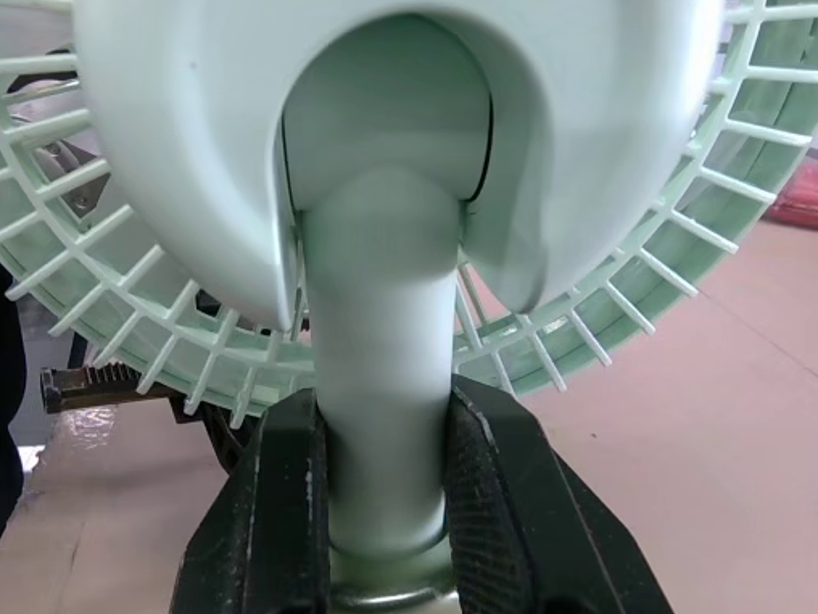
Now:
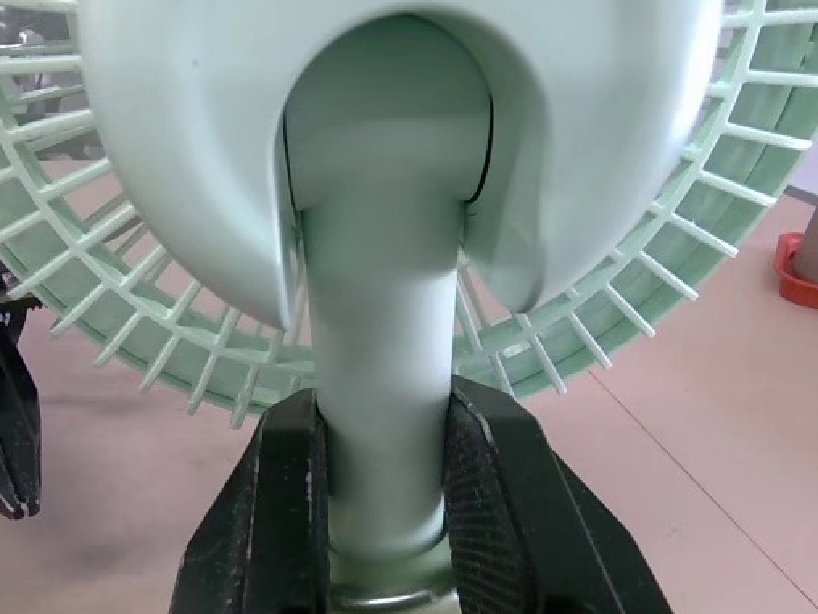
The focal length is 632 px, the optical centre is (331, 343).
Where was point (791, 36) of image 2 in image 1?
moved
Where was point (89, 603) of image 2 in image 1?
hidden
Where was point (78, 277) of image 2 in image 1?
moved
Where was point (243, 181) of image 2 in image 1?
moved
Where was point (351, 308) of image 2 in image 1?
moved
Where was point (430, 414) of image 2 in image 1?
moved
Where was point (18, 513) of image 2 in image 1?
hidden
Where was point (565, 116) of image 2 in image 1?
moved
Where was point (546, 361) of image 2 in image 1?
moved
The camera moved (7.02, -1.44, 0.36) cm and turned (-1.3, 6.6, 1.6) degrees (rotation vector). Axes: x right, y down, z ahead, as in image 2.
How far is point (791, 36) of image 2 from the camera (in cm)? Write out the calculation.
In image 1: it moved, so can't triangulate
Estimated depth ≈ 8.6 cm
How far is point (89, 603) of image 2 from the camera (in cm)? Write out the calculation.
In image 1: hidden, so can't triangulate
Estimated depth ≈ 21.3 cm
